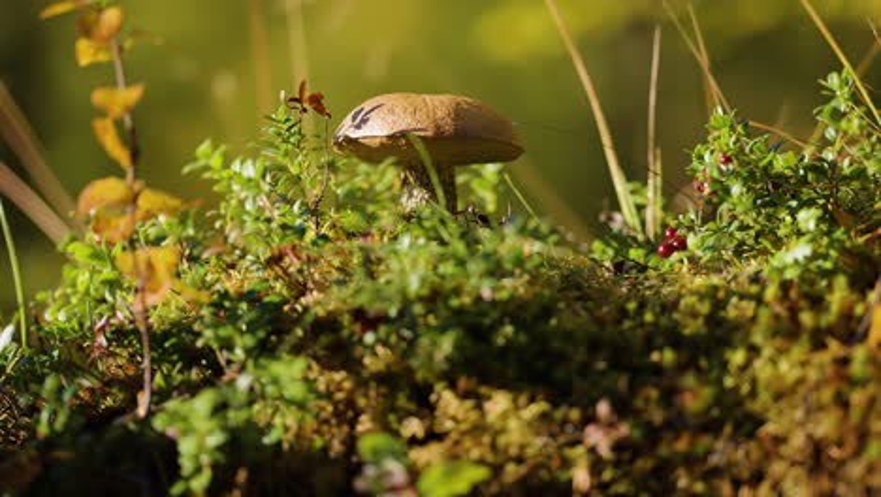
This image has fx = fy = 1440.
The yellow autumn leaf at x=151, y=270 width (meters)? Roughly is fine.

0.02 m

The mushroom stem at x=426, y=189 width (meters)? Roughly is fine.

0.02 m

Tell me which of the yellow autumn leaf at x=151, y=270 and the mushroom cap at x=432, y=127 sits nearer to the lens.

the yellow autumn leaf

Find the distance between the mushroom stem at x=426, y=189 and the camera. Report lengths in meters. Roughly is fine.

0.78 m

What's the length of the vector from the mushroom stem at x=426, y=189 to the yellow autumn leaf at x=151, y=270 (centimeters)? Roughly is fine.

32 cm

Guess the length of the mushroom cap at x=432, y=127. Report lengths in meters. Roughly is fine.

0.09 m

